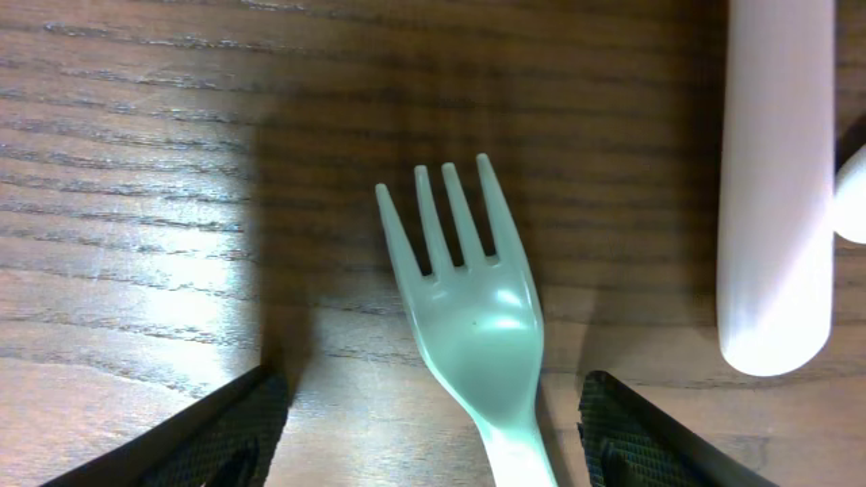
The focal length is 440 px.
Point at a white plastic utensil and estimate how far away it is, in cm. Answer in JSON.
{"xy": [774, 291], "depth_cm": 8.6}
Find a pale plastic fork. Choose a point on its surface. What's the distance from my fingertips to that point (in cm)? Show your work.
Where the fingertips would meet: at (428, 402), depth ≈ 9.5 cm
Pale plastic fork: at (470, 303), depth ≈ 8.3 cm
Ahead = object depth - fingertip depth = 8.3 - 9.5 = -1.2 cm
Right of the fingertips ≈ 0.8 cm
Down from the fingertips ≈ -2.3 cm
Distance = √(ahead² + right² + down²) = √((-1.2)² + 0.8² + (-2.3)²) = 2.7 cm
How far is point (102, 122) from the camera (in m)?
0.072
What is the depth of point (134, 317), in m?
0.088
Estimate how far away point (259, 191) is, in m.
0.079
